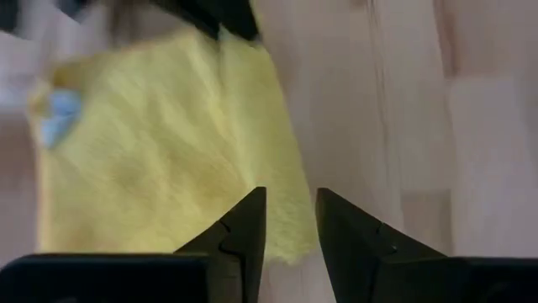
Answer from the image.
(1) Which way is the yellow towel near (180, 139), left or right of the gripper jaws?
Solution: left
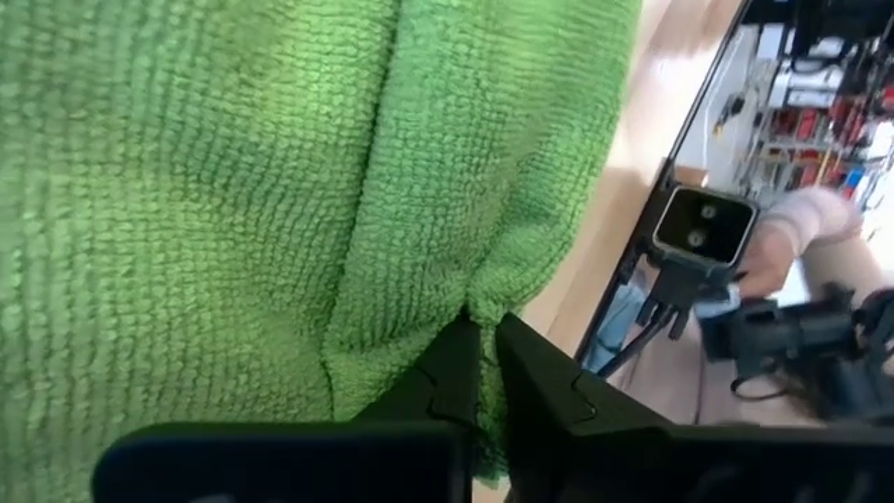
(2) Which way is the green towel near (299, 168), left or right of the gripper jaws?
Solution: left
